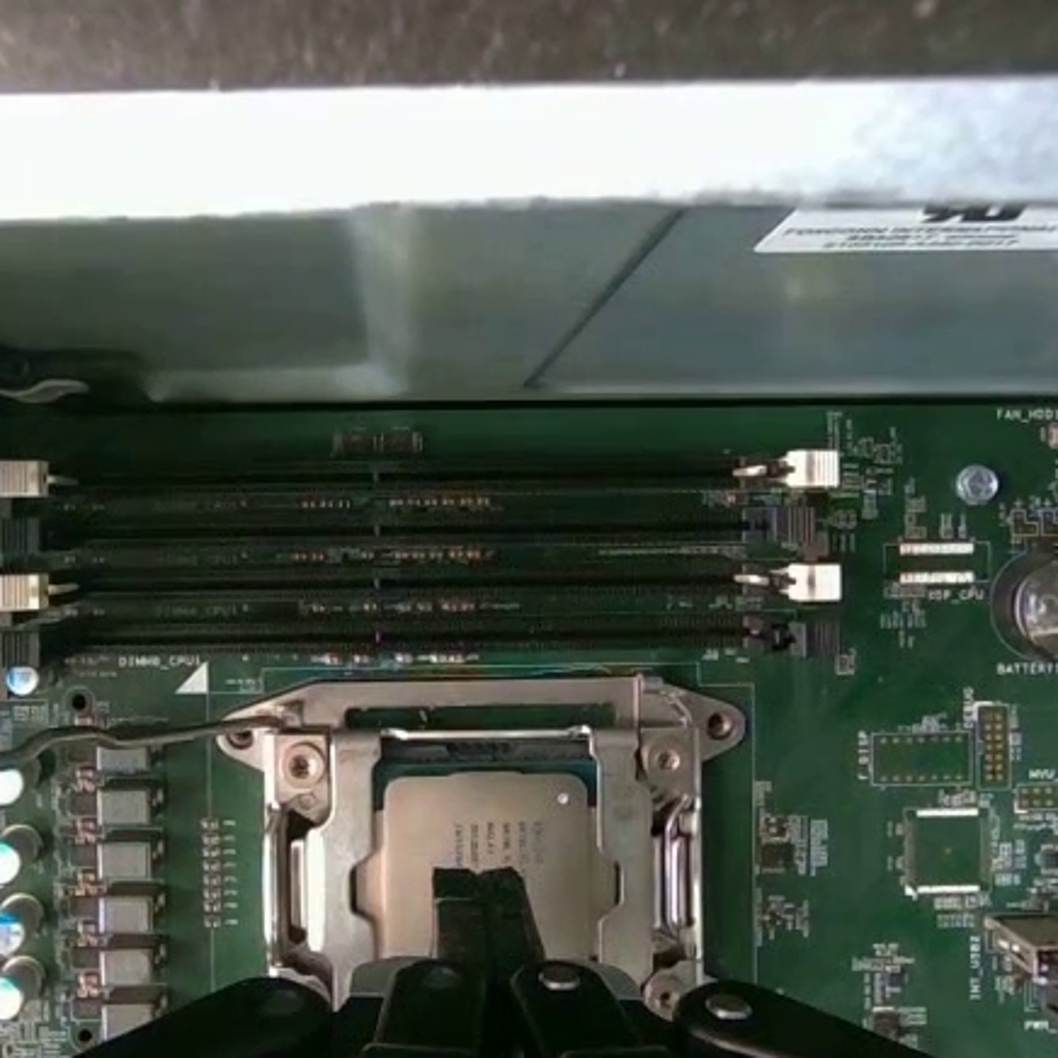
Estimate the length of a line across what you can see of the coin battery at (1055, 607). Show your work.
True size ≈ 2.1 cm
Endpoints: (1055, 549), (1055, 661)
Apparent size = 661 − 549 = 112 px
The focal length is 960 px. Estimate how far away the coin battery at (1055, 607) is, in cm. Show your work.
Depth = focal length × true size ÷ apparent size = 960 × 2.1 ÷ 112 = 18.0 cm
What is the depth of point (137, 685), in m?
0.188
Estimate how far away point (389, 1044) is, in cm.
9.1
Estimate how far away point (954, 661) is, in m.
0.189
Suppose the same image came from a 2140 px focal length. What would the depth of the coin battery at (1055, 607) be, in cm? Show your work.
Depth = focal length × true size ÷ apparent size = 2140 × 2.1 ÷ 112 = 40.1 cm
